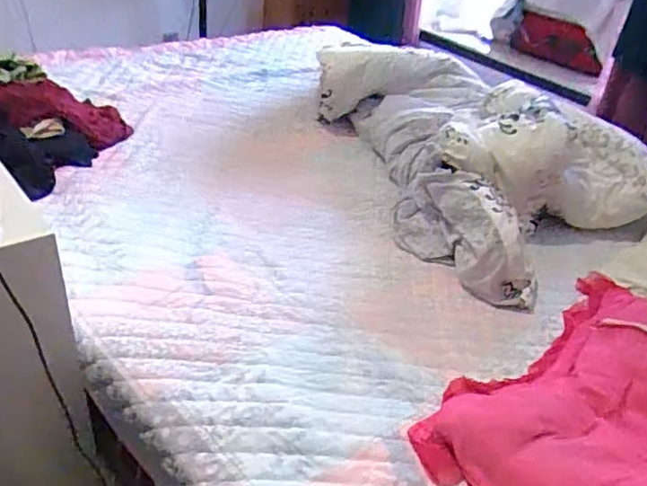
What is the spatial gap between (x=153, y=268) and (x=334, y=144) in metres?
0.87

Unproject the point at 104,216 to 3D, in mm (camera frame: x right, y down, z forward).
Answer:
(-496, -61, 1387)

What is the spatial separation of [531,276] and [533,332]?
0.493 ft

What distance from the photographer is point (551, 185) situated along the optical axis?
1439mm

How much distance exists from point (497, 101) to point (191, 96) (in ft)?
3.41

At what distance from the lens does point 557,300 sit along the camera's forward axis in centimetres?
128.7

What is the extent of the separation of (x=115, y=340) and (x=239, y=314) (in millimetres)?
226

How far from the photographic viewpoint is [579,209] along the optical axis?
148.5 centimetres

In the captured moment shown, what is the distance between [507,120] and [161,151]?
95.8cm

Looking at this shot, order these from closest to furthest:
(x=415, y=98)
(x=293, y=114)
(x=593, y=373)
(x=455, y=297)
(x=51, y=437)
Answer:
(x=593, y=373) → (x=51, y=437) → (x=455, y=297) → (x=415, y=98) → (x=293, y=114)

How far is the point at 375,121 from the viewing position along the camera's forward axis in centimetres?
177.0

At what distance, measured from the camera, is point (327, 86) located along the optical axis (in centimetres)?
179.2

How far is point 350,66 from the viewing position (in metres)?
1.82

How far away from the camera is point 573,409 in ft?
3.10

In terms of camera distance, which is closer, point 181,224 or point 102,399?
point 102,399

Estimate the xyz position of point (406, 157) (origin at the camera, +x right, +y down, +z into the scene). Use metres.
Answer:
(0.231, -0.238, 1.639)

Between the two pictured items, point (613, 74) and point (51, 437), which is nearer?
point (51, 437)

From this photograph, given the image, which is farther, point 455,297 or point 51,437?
point 455,297

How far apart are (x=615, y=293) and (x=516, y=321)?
0.867ft

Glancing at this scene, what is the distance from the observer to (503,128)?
4.700 feet

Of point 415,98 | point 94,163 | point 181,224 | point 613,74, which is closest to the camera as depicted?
point 181,224

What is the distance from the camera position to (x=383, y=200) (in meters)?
1.63

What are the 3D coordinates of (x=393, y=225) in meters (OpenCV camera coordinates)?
(0.179, -0.044, 1.497)
